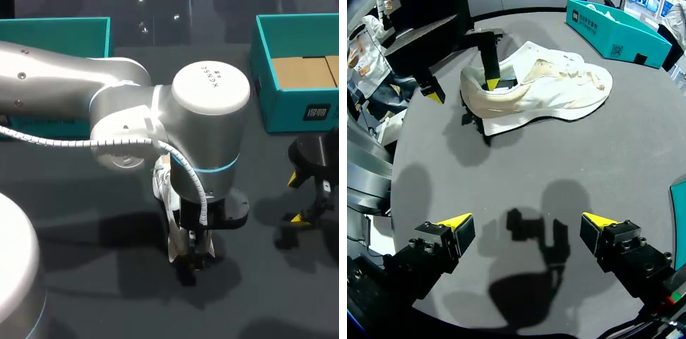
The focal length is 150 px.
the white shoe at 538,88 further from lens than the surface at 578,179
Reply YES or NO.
NO
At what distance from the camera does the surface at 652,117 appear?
Roughly 22.7 centimetres
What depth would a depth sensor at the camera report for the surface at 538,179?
Roughly 23.0 centimetres
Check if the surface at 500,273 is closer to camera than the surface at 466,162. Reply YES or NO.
YES
